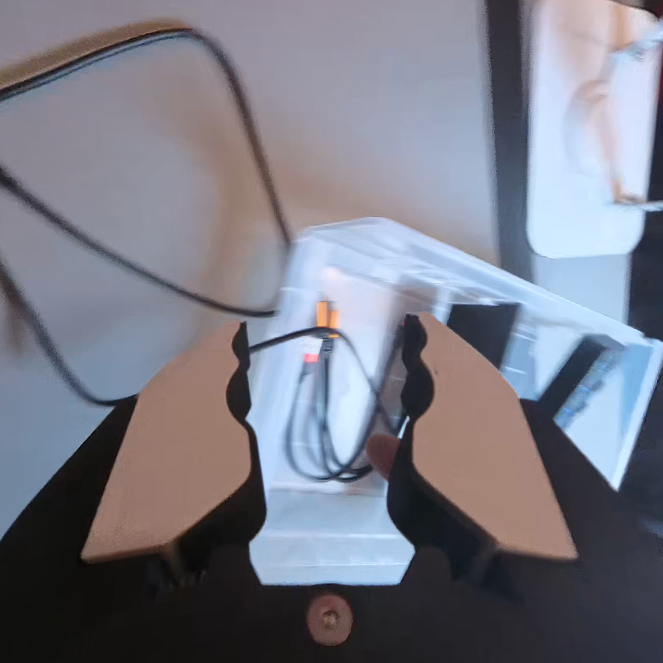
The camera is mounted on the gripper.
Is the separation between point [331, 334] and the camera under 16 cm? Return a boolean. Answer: False
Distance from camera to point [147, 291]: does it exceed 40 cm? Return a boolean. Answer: False
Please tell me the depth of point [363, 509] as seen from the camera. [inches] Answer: 13 in, roughly.
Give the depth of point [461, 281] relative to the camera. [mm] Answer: Its depth is about 251 mm.
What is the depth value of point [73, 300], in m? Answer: Its depth is about 0.23 m.
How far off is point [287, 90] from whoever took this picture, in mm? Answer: It's about 269 mm away.
